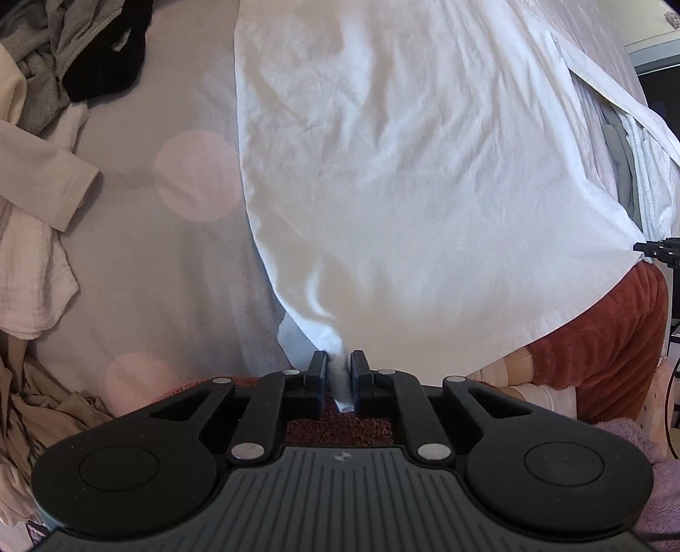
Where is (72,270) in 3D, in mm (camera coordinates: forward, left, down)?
(175, 197, -10)

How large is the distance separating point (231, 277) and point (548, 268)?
12.90 inches

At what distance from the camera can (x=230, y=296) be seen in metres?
0.22

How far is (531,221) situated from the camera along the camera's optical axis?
302 mm

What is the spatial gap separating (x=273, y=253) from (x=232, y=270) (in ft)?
0.10

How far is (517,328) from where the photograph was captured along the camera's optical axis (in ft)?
0.93

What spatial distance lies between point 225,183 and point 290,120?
0.224 feet

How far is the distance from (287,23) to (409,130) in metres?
0.15

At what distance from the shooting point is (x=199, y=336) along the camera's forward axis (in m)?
0.21

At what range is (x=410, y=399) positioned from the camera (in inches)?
3.29

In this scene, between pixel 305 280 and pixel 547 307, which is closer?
pixel 305 280

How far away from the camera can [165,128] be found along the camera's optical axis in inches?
7.45

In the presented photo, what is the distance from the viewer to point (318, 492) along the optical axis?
0.161ft

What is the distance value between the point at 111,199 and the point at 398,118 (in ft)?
0.77

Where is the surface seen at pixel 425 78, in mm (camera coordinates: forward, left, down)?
(249, -82, -195)

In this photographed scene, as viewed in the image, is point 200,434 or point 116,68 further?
point 116,68

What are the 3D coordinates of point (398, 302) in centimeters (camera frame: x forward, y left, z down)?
(25.4, -4.8, 1.5)

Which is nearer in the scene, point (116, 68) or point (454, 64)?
point (116, 68)

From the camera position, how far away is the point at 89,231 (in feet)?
0.58

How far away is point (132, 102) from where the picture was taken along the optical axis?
177 mm

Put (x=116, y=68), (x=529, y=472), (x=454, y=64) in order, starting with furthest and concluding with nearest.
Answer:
1. (x=454, y=64)
2. (x=116, y=68)
3. (x=529, y=472)

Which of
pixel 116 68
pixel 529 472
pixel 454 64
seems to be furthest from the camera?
pixel 454 64

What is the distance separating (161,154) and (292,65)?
12.4 cm
